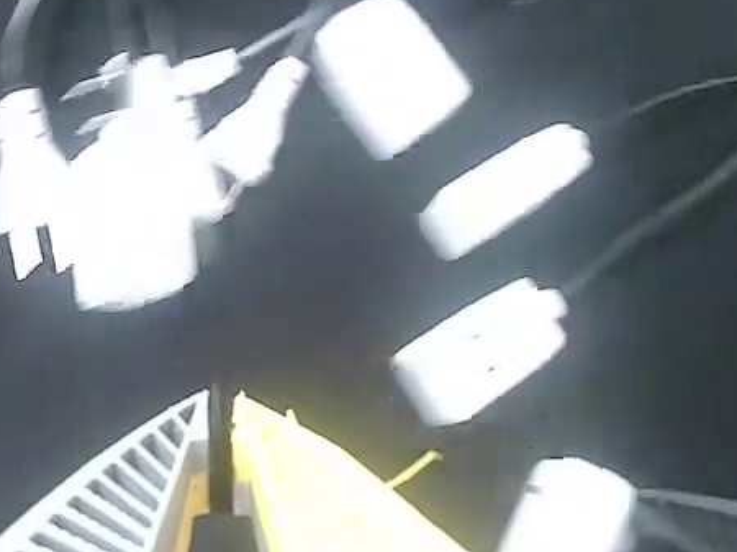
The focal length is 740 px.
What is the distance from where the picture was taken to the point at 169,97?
0.24 meters

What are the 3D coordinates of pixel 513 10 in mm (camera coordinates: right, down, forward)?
(55, -102, 302)

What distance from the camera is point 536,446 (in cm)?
26.2

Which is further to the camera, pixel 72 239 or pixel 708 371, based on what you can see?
pixel 708 371

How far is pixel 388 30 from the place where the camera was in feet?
0.86

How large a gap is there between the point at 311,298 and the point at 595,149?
126 mm

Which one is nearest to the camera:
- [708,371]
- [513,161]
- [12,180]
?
[12,180]

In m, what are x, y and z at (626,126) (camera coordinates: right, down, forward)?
(0.099, -0.057, 0.303)

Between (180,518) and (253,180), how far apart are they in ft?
0.53

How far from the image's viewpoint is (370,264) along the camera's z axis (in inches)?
10.28

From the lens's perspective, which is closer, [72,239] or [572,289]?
[72,239]

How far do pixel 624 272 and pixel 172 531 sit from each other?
0.23 m

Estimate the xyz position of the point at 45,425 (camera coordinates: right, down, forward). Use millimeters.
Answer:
(-99, 46, 219)

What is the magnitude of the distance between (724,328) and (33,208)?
249 mm

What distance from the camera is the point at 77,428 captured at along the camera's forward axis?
0.727ft

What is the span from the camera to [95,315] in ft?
0.76

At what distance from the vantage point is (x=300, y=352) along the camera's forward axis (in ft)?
0.81

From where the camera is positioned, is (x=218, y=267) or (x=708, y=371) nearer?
(x=218, y=267)

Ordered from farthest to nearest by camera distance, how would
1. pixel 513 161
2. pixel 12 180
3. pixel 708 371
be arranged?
pixel 708 371 → pixel 513 161 → pixel 12 180

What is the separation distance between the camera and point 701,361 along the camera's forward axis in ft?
0.94

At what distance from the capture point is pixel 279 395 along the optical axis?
0.24 metres

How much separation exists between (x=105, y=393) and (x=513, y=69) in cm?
19.2

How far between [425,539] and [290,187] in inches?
7.35
